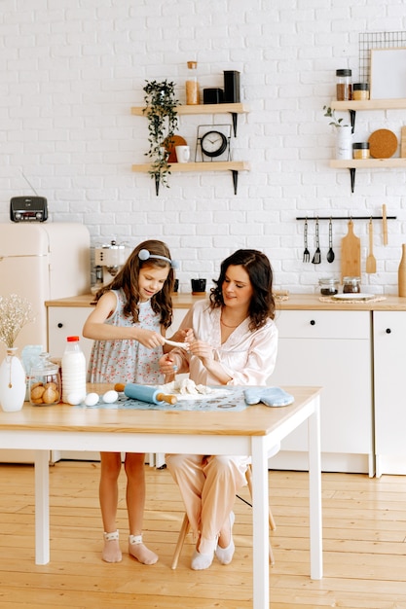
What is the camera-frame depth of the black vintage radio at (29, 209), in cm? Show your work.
Edge pixels: (9, 209), (47, 209)
Real span parallel to the image plane ≈ 22.8 cm
Span in pixels = 47 - 9 = 38 px
Focal length ≈ 960 px
Distance = focal length * real span / span in pixels = 960 * 22.8 / 38 = 576.0 cm
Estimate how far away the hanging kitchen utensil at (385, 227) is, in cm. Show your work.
Edge pixels: (384, 204), (385, 246)
Real span parallel to the image plane ≈ 24.1 cm
Span in pixels = sqrt((385 - 384)^2 + (246 - 204)^2) = 42 px
Distance = focal length * real span / span in pixels = 960 * 24.1 / 42 = 550.9 cm
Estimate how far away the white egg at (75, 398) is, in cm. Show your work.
Edge pixels: (66, 398), (85, 398)
Real span parallel to the image plane ≈ 6.2 cm
Span in pixels = 85 - 66 = 19 px
Distance = focal length * real span / span in pixels = 960 * 6.2 / 19 = 313.3 cm
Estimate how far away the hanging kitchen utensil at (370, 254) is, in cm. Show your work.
Edge pixels: (371, 218), (371, 274)
Real span parallel to the image plane ≈ 32.2 cm
Span in pixels = 274 - 218 = 56 px
Distance = focal length * real span / span in pixels = 960 * 32.2 / 56 = 552.0 cm
